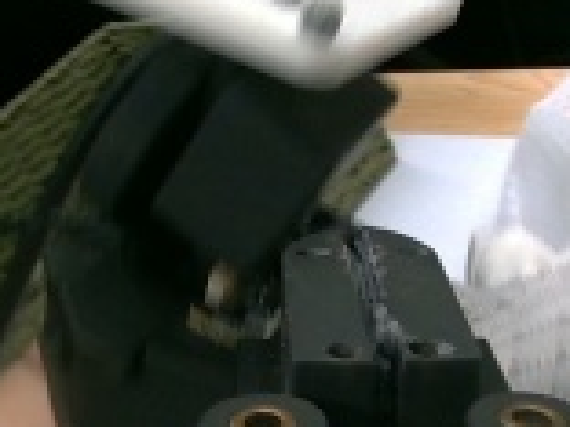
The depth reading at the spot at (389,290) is 93 millimetres.
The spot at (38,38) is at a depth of 1170 millimetres.
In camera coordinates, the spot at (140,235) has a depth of 142 millimetres.
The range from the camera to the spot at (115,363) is 127 millimetres.
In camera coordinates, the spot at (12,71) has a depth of 1153 millimetres.
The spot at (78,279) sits 137 millimetres from the camera.
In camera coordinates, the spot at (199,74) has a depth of 124 millimetres.
